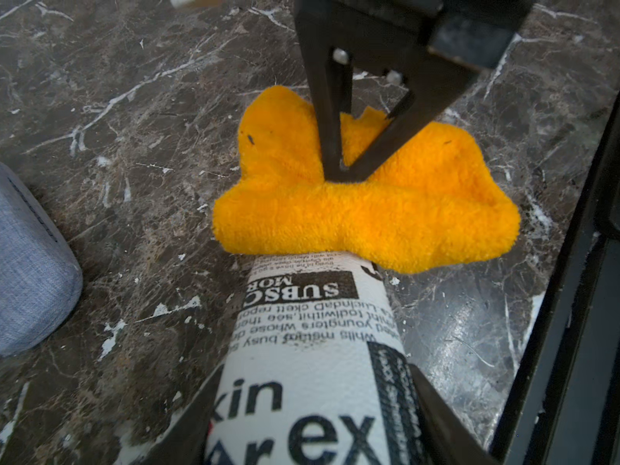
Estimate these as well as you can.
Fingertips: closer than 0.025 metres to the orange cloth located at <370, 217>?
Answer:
Nope.
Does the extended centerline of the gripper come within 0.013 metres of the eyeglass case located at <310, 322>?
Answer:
Nope.
